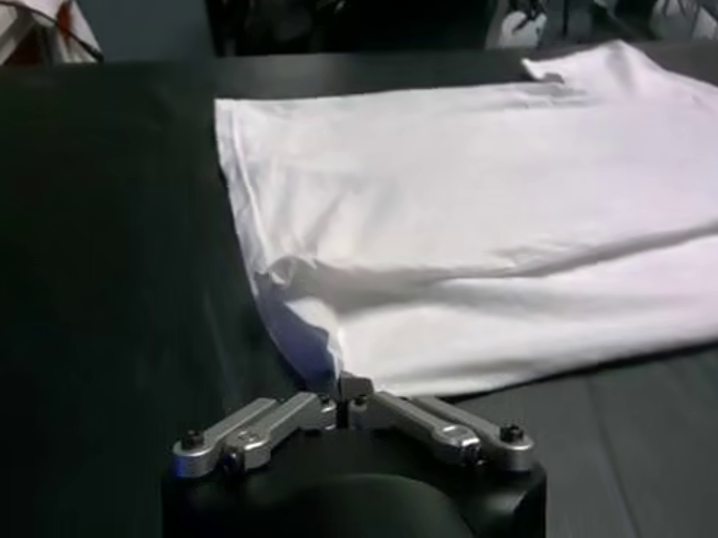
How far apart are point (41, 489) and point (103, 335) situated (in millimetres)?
80

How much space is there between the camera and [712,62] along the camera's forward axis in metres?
0.544

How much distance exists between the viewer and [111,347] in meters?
0.243

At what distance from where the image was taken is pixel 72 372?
23.1cm

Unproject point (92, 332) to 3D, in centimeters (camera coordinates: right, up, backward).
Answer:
(-14.5, -3.5, -24.8)

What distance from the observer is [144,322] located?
0.842 feet

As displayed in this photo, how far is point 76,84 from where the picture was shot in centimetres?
43.6

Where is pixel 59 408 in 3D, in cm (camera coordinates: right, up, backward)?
(-14.4, -6.7, -21.7)

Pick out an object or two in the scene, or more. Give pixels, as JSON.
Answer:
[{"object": "T-shirt", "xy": [508, 221]}]

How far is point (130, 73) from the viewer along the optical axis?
1.486 feet

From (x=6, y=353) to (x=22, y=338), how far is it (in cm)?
1.1

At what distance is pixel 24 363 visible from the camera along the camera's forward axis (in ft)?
0.761

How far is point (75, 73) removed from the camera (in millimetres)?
448
